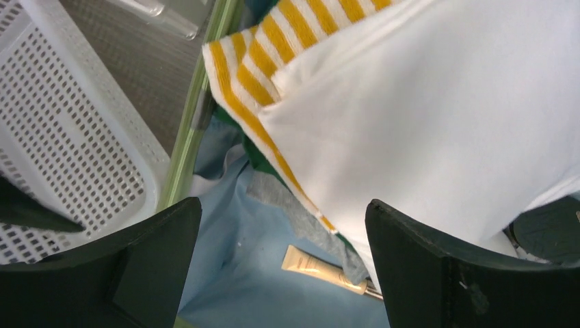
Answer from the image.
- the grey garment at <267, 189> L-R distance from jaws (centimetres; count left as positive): 1.6
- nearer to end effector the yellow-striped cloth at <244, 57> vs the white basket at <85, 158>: yellow-striped cloth
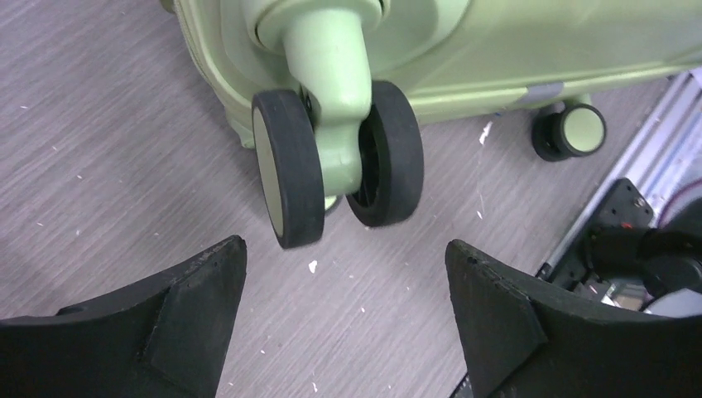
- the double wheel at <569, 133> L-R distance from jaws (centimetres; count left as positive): -22.6
